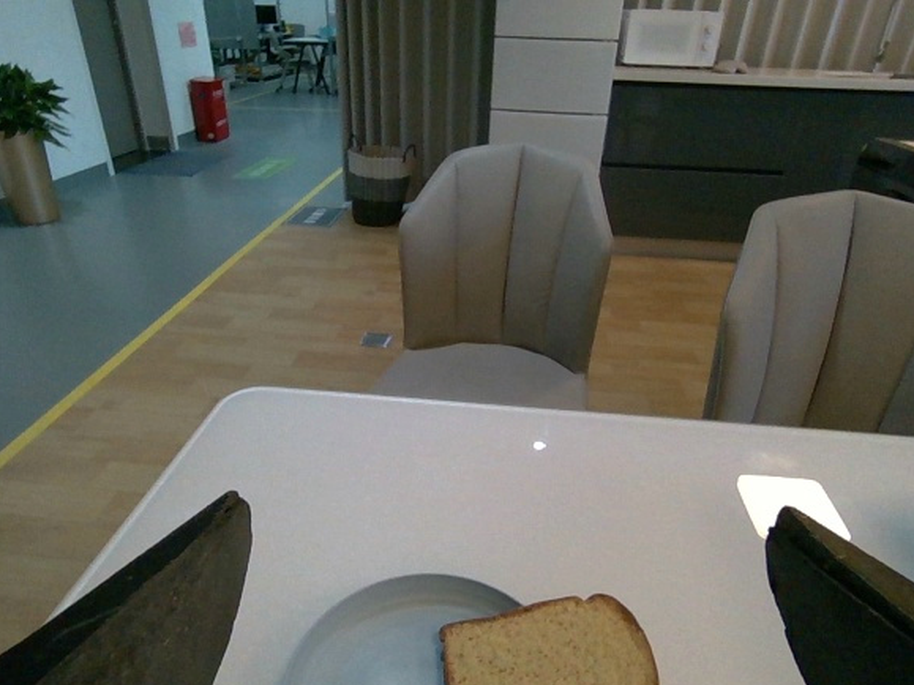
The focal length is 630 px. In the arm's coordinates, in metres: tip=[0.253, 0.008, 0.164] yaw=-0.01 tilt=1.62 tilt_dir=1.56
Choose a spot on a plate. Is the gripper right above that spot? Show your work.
Plate: at (357, 665)
Where the gripper would land: below the image
Offset right in the image ≈ -0.068 m
Offset up in the image ≈ 0.243 m
Image right, in the arm's axes = (cos(yaw), sin(yaw)) = (cos(-0.01), sin(-0.01)) = (1.000, -0.010)
Image up, in the arm's axes = (-sin(yaw), cos(yaw)) = (0.010, 1.000)
Move = offset right × image right + offset up × image up = -0.068 × (1.000, -0.010) + 0.243 × (0.010, 1.000) = (-0.066, 0.244) m
Goal = tip + move = (0.253, 0.008) + (-0.066, 0.244) = (0.187, 0.252) m
Length of the move = √((-0.066)² + 0.244²) = 0.253 m
Lined up (within 0.02 m)? 0.253 ≥ 0.02, so no
